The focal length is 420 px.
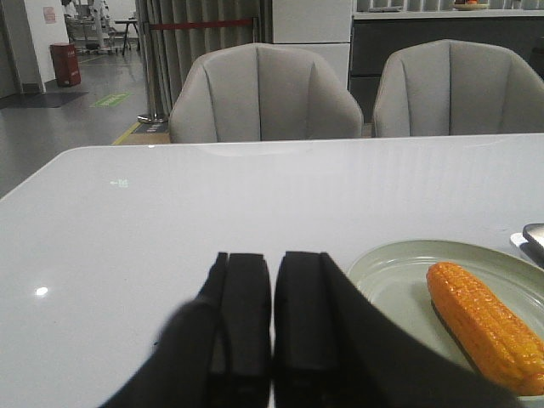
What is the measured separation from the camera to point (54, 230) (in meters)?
0.54

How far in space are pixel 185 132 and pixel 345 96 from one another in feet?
1.34

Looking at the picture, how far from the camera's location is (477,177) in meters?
0.67

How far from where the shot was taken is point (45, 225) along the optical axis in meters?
0.55

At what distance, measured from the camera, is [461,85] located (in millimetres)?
1140

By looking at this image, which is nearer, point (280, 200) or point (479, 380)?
point (479, 380)

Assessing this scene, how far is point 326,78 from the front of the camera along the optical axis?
107.8 centimetres

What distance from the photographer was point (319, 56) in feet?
3.72

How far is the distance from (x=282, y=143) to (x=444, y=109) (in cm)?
55.1

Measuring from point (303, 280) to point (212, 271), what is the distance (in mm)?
22

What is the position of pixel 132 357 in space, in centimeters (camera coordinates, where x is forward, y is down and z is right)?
(34.3, 14.1, -11.5)

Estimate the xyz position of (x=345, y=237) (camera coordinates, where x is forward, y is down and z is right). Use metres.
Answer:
(0.509, 0.064, 0.089)

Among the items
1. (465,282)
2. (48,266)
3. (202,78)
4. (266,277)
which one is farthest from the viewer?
(202,78)

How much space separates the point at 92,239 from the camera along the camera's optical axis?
1.701ft

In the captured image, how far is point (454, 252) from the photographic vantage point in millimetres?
432

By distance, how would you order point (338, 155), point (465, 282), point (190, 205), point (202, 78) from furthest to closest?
1. point (202, 78)
2. point (338, 155)
3. point (190, 205)
4. point (465, 282)

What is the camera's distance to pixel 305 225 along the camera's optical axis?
1.765 ft

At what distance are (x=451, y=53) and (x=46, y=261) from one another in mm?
1098

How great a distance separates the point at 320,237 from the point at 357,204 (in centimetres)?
10.7

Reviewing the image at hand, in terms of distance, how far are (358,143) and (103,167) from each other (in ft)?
1.60

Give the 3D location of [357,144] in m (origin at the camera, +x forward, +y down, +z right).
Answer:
(0.845, -0.083, 0.172)

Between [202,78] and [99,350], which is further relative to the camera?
[202,78]
